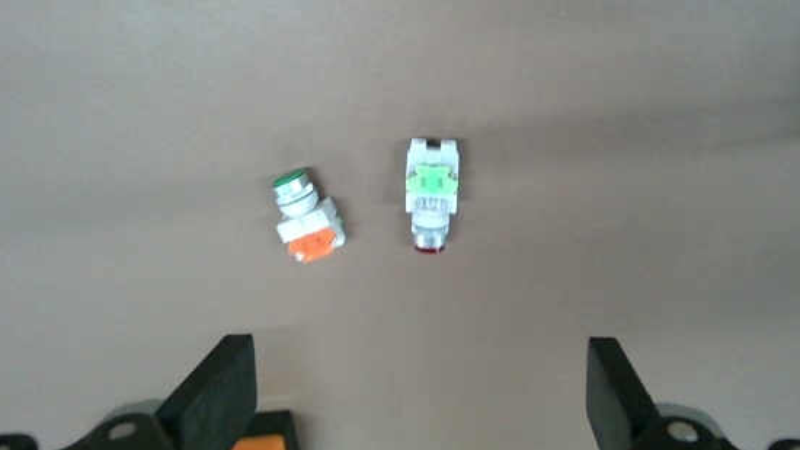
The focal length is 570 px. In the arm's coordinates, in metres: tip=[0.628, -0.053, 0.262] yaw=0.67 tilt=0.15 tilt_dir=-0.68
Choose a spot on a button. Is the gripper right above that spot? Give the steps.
Button: at (432, 188)
Spot straight below the gripper: (431, 165)
Gap right in the image ≈ 0.001 m
Gap up in the image ≈ -0.016 m
Image right, in the arm's axes = (cos(yaw), sin(yaw)) = (cos(0.67), sin(0.67)) = (0.784, 0.621)
Image up, in the arm's axes = (-sin(yaw), cos(yaw)) = (-0.621, 0.784)
Move = gap right × image right + gap up × image up = 0.001 × (0.784, 0.621) + (-0.016) × (-0.621, 0.784) = (0.011, -0.012) m
Target = tip + move = (0.628, -0.053) + (0.011, -0.012) = (0.639, -0.065) m
Distance to move = √(0.011² + (-0.012)²) = 0.016 m
Lined up (within 0.02 m)? 0.016 < 0.02, so yes
